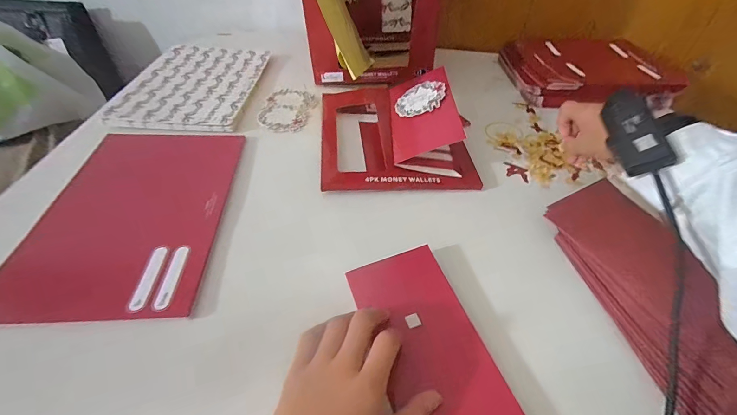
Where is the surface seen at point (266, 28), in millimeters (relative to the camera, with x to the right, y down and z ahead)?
(-223, -391, 731)

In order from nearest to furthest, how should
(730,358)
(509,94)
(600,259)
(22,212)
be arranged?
(730,358), (600,259), (22,212), (509,94)

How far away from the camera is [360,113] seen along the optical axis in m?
0.526

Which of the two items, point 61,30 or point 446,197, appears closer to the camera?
point 446,197

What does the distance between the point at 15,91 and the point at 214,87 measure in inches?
13.24

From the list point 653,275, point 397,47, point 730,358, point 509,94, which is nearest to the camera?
point 730,358

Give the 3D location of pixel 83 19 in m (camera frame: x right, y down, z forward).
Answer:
(-0.596, -0.394, 0.702)

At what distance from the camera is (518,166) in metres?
0.453

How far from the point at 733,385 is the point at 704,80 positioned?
1.000m

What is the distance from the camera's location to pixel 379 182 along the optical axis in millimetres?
393

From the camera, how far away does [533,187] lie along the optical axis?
423mm

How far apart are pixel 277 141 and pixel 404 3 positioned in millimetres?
413

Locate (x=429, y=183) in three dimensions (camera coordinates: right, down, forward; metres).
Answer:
(0.073, -0.029, 0.402)

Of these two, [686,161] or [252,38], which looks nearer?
[686,161]

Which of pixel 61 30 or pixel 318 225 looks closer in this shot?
pixel 318 225

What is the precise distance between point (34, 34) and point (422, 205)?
83.5cm

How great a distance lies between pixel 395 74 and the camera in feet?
1.835

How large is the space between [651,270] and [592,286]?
0.047 m

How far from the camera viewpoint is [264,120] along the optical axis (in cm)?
48.6

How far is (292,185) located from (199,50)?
1.348ft

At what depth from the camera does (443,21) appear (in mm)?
747

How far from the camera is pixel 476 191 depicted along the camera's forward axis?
0.405 meters

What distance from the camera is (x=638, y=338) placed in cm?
27.7
